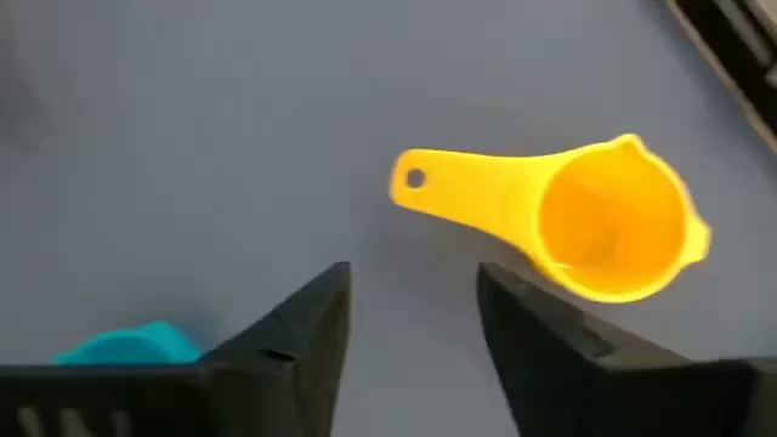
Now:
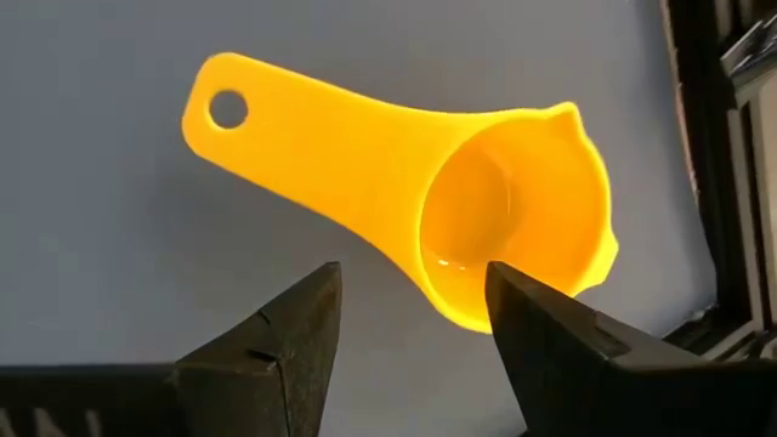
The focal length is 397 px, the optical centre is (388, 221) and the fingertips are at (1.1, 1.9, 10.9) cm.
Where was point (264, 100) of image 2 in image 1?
[433, 170]
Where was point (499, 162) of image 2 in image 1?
[588, 185]
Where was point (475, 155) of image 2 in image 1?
[571, 184]
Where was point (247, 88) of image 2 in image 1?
[423, 165]
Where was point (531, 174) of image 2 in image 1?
[618, 190]
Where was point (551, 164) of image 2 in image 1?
[629, 178]
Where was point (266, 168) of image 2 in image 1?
[445, 208]
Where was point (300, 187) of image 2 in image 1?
[466, 217]
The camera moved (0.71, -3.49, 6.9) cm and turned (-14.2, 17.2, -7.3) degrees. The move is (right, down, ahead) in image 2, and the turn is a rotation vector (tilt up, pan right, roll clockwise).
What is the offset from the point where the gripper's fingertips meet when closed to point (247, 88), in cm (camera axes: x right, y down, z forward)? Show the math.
Same point in image 1: (423, 165)
Lens distortion: small
With the camera's turn undone = (423, 165) rotated by (14.2, -17.2, 7.3) degrees = (315, 54)
Shift in x = 315 − 247 = 68 px
Pixels from centre = 315 − 388 = -73 px
Depth = (focal length × move right − pixels from centre × move ahead) / shift = (397 × 0.71 − (-73) × 6.9) / 68 = (281.87 − (-503.7)) / 68 = 785.57 / 68 = 11.6 cm
Right of the camera = (x − centre x) × depth / focal length = (247 − 388) × 11.6 / 397 = -4.1 cm
Down from the camera = (y − centre y) × depth / focal length = (88 − 221) × 11.6 / 397 = -3.9 cm
Offset = (right, down, depth) − fingertips = (-4.1, -3.9, 11.6) − (1.1, 1.9, 10.9) = (-5.2, -5.8, 0.7) cm
Would the fingertips close on that exact spot? no
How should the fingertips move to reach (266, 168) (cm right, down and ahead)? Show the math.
Same point in image 1: (445, 208)
Lens distortion: small
With the camera's turn undone = (445, 208) rotated by (14.2, -17.2, 7.3) degrees = (332, 106)
Shift in x = 332 − 266 = 66 px
Pixels from centre = 332 − 388 = -56 px
Depth = (focal length × move right − pixels from centre × move ahead) / shift = (397 × 0.71 − (-56) × 6.9) / 66 = (281.87 − (-386.4)) / 66 = 668.27 / 66 = 10.1 cm
Right of the camera = (x − centre x) × depth / focal length = (266 − 388) × 10.1 / 397 = -3.1 cm
Down from the camera = (y − centre y) × depth / focal length = (168 − 221) × 10.1 / 397 = -1.3 cm
Offset = (right, down, depth) − fingertips = (-3.1, -1.3, 10.1) − (1.1, 1.9, 10.9) = (-4.2, -3.2, -0.8) cm
Would the fingertips close on that exact spot? no
